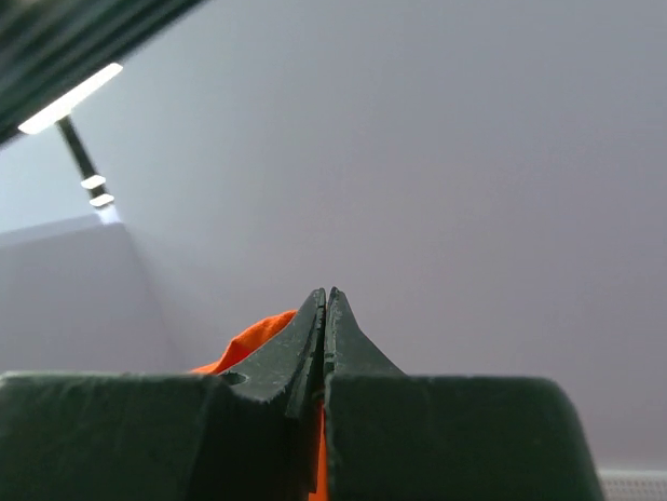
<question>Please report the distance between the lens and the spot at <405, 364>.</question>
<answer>Roughly 0.875 m.</answer>
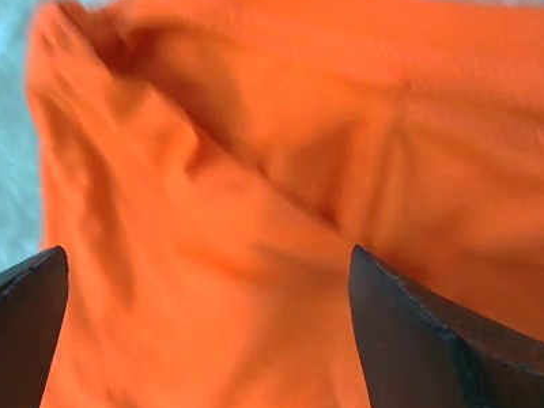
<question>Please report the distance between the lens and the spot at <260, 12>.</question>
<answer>Roughly 0.197 m.</answer>
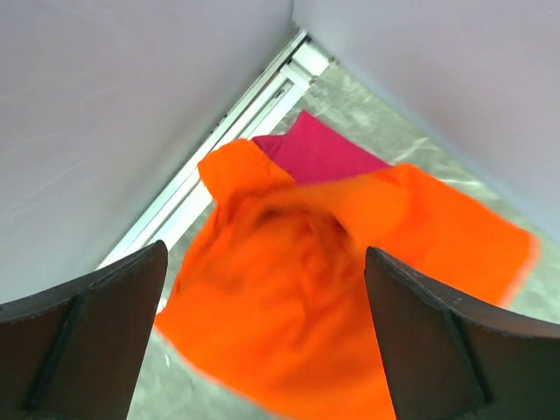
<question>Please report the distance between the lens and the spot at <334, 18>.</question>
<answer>Roughly 0.293 m.</answer>
